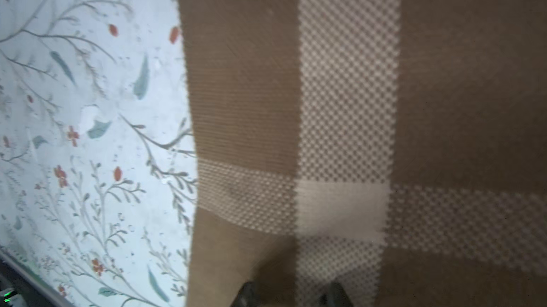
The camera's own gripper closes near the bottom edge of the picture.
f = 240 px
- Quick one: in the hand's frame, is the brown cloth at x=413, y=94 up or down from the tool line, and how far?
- up by 2.9 in
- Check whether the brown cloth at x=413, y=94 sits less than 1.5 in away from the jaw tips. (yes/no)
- no
